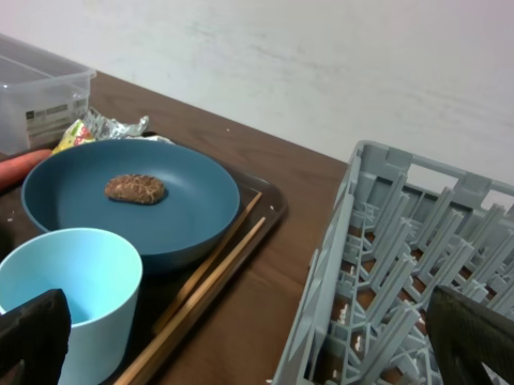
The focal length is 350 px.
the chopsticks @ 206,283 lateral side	Left.
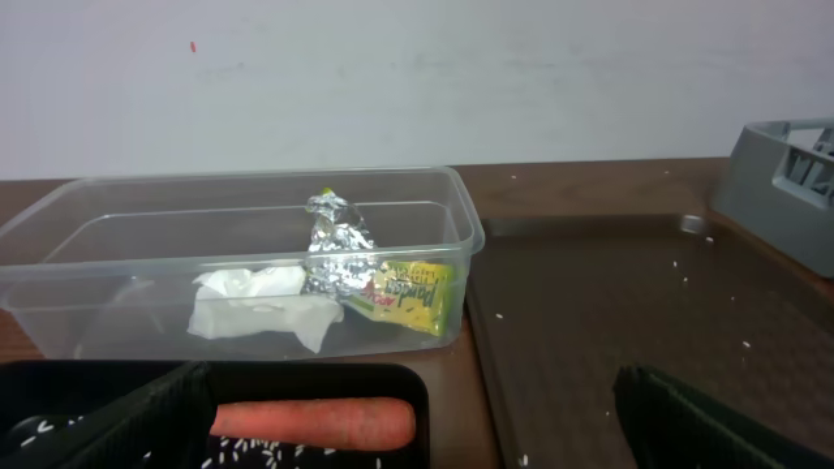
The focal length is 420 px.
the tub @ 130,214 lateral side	Left.
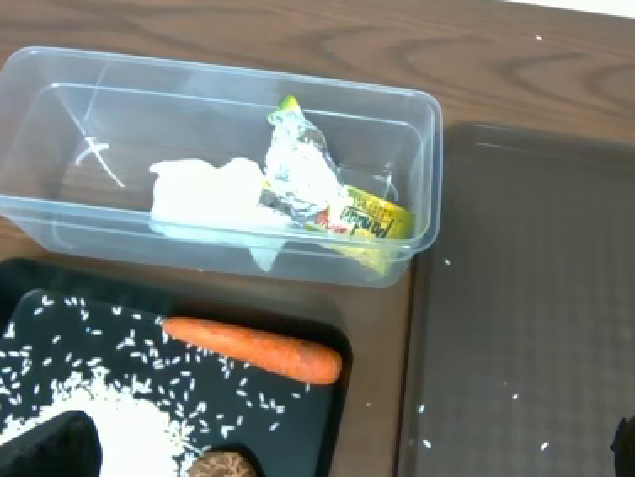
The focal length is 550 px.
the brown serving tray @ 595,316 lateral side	Right.
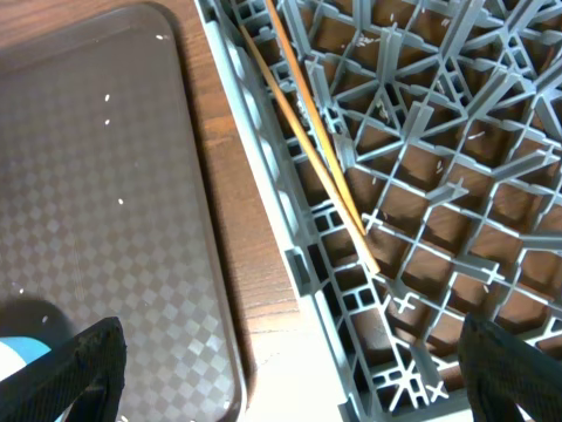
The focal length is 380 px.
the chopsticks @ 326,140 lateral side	Right.
